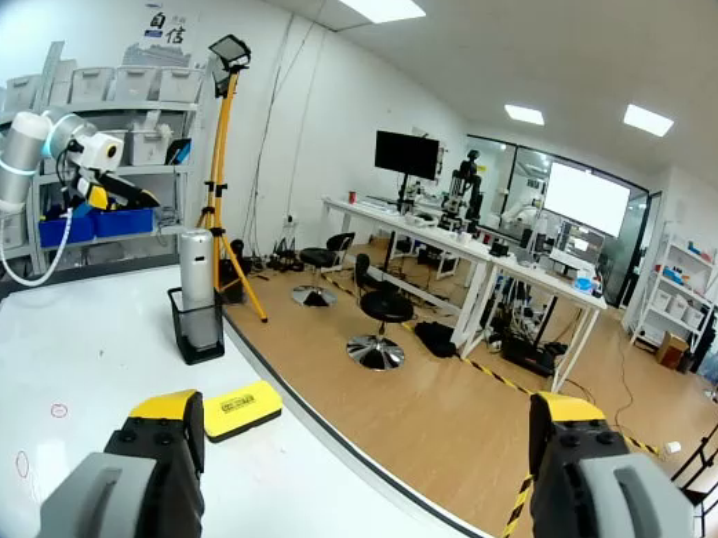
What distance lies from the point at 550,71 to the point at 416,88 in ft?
7.092

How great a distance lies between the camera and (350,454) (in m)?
0.300

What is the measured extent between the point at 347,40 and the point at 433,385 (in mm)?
3530

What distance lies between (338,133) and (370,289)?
1826mm

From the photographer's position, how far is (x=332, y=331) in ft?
6.452

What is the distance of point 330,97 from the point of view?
279.5 centimetres

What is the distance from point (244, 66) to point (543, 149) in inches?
207.06

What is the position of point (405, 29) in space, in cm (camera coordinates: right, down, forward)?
(45.8, -245.4, 220.3)

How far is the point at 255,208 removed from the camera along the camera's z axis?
268.7cm

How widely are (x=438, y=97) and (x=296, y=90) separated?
2.843 meters

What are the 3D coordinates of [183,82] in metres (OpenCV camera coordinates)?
(-1.108, -1.171, 1.297)

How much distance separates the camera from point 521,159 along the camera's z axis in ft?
15.402

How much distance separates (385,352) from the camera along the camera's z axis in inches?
70.20

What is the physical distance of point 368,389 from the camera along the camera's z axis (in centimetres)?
147.9

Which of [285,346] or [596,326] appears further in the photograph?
[596,326]

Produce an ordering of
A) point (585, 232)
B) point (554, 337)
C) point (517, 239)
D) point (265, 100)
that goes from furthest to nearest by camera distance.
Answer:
point (517, 239)
point (554, 337)
point (265, 100)
point (585, 232)

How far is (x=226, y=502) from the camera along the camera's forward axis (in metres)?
0.200

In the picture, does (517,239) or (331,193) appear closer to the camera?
(517,239)

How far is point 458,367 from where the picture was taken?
1786 millimetres

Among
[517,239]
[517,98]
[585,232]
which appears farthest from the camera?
[517,98]

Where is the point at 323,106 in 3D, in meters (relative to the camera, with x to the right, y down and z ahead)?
(-0.397, -1.752, 2.787)

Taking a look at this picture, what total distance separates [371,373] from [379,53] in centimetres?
357.4
